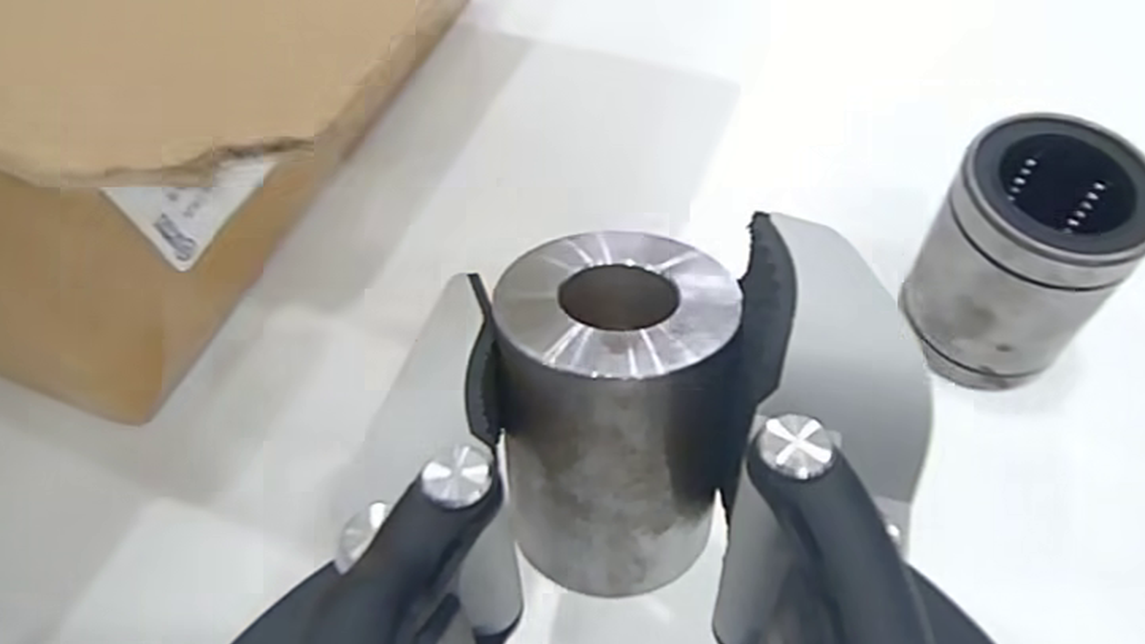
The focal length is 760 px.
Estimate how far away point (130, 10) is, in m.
0.118
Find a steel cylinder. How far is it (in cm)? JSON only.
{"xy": [638, 386], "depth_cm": 9.9}
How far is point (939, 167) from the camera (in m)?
0.284
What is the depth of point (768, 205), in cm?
27.8
